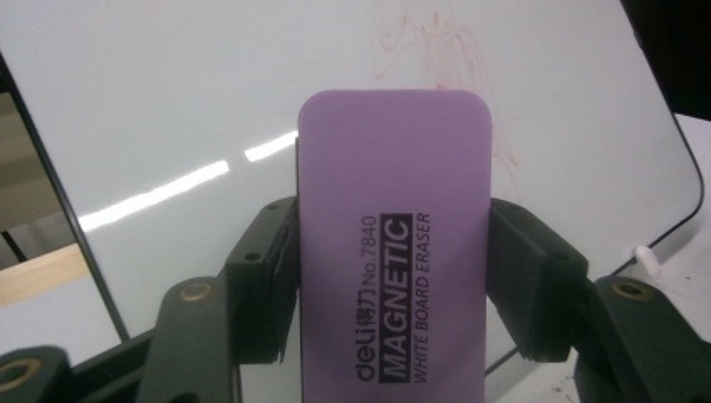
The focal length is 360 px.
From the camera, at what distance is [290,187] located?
0.178m

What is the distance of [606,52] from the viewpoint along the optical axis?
0.273 meters

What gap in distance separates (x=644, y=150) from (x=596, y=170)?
0.057 m

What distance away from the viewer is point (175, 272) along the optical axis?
15.6 centimetres

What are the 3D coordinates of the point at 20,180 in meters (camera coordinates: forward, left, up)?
(1.055, 0.976, 0.059)

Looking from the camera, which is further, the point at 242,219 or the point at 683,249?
the point at 683,249

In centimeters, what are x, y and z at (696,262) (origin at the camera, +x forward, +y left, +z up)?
(27.2, -25.8, -4.7)

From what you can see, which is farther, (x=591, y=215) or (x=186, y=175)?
(x=591, y=215)

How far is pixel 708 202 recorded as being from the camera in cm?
32.1

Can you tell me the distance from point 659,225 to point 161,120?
32.7 cm

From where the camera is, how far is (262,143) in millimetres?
178

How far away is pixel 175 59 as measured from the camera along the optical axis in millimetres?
173

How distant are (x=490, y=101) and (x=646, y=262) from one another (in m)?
0.152

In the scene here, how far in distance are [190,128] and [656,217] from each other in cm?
31.1

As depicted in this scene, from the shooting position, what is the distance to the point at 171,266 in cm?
15.6

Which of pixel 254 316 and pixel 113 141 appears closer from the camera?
pixel 254 316

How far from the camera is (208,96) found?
17.4 centimetres

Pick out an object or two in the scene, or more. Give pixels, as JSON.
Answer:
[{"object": "purple eraser", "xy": [391, 244]}]
